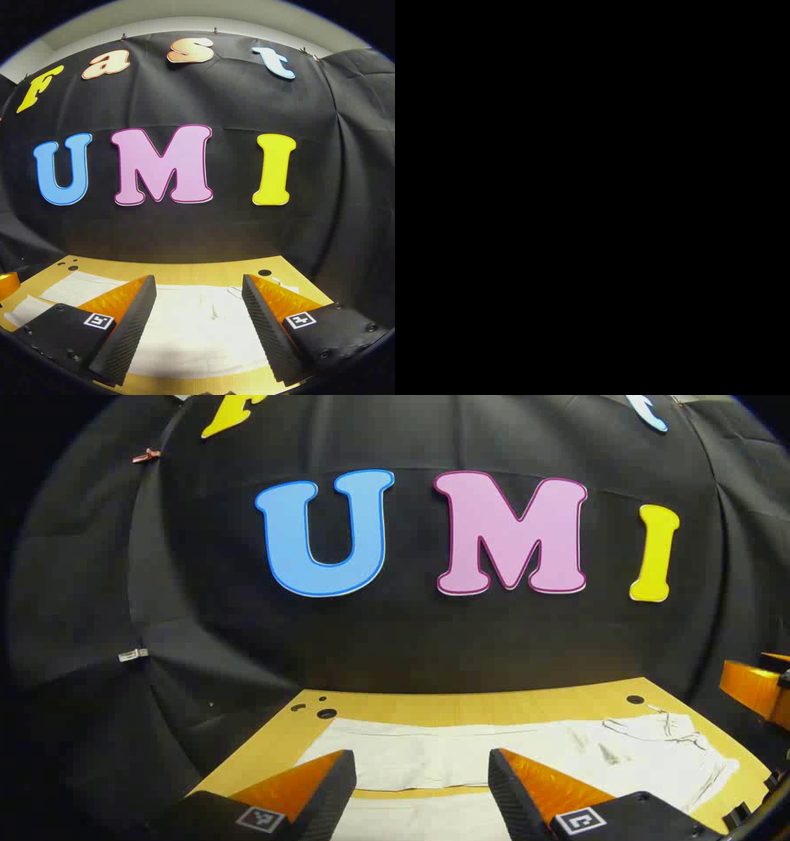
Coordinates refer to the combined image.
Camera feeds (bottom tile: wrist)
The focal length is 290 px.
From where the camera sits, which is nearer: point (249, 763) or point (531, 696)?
point (249, 763)

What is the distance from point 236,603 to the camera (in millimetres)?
685

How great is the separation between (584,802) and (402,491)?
62.6cm

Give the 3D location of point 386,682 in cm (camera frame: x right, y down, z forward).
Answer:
(-2.4, 20.4, 76.7)

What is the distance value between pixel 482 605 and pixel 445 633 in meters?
0.117

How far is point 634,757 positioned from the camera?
1.130 ft

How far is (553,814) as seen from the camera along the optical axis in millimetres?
68

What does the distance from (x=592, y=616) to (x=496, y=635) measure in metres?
0.262

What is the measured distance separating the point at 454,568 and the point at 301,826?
1.908ft

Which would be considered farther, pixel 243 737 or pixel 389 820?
pixel 243 737

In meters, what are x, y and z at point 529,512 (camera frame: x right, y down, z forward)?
(0.285, -0.265, 0.523)

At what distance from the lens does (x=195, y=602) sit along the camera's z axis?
2.274ft

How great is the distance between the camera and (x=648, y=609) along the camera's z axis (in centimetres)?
54.2

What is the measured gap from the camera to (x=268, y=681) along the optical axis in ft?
2.638

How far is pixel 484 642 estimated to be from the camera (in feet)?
2.155

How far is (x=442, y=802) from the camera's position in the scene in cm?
36.3

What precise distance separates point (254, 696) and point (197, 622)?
313 mm

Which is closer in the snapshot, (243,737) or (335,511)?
(335,511)

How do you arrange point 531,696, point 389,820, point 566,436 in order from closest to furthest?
point 389,820
point 566,436
point 531,696

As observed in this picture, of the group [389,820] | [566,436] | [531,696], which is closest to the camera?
[389,820]

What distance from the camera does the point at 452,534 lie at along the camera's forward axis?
56.7 cm

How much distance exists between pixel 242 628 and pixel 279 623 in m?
0.133

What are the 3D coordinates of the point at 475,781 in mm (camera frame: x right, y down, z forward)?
(133, 327, 401)
